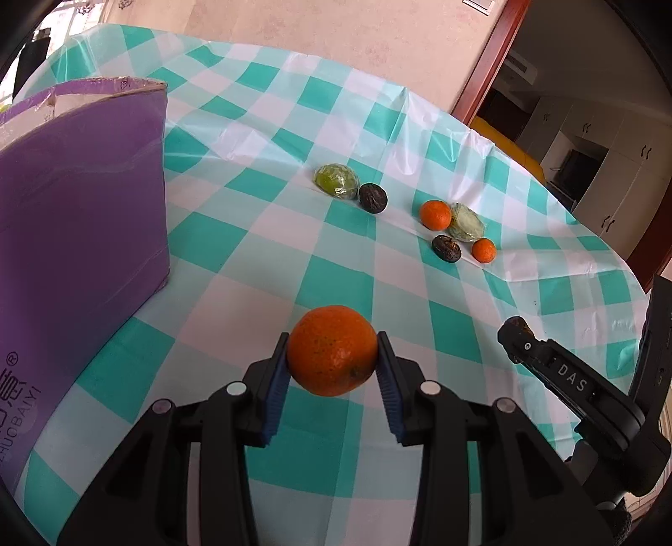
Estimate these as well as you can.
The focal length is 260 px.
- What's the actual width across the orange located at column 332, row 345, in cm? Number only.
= 3.8
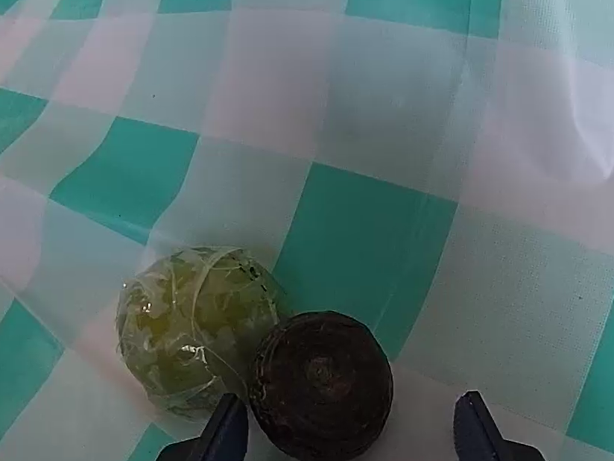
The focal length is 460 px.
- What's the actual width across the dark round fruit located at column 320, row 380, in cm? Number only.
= 3.7
